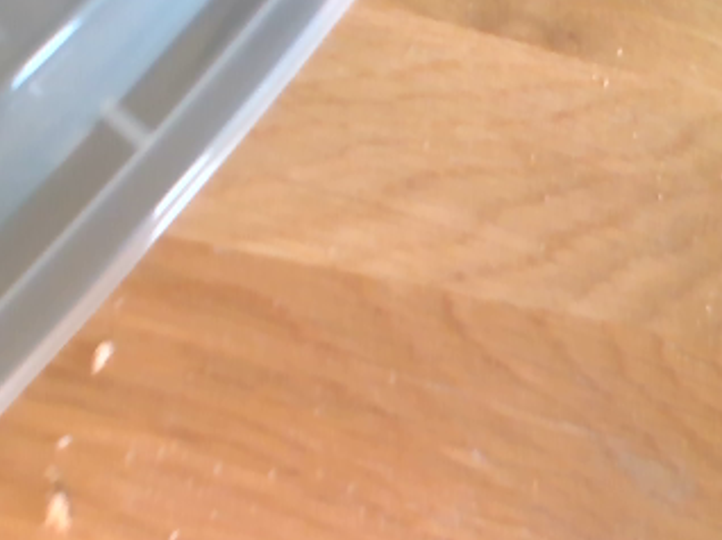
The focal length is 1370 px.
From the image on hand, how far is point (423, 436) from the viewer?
8.60 inches

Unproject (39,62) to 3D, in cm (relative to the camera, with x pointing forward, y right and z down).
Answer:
(14.7, -3.4, -2.2)

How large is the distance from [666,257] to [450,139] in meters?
0.046

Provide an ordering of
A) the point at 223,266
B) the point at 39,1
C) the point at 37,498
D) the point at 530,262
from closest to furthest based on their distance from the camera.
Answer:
the point at 39,1, the point at 37,498, the point at 223,266, the point at 530,262

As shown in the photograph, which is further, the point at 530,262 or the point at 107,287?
the point at 530,262

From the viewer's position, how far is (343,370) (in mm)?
216

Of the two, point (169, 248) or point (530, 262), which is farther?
point (530, 262)

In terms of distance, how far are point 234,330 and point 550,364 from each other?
0.057 m

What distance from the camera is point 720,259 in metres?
0.256

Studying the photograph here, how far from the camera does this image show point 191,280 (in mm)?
209

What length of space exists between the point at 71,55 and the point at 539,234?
4.37 inches

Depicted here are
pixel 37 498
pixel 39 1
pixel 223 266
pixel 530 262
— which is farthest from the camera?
pixel 530 262

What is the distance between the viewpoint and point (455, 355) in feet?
0.740

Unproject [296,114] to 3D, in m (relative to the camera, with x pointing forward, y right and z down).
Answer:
(0.225, -0.011, -0.025)

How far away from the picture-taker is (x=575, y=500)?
228 millimetres

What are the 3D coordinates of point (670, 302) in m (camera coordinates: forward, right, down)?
(0.248, 0.055, 0.006)

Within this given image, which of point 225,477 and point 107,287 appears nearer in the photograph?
point 107,287

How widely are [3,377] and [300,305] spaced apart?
81 mm

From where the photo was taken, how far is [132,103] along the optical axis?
0.503 feet

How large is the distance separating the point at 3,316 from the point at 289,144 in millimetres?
90

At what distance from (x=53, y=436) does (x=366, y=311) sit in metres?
0.055

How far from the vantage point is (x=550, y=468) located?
0.746 ft

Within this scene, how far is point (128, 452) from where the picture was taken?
0.644ft
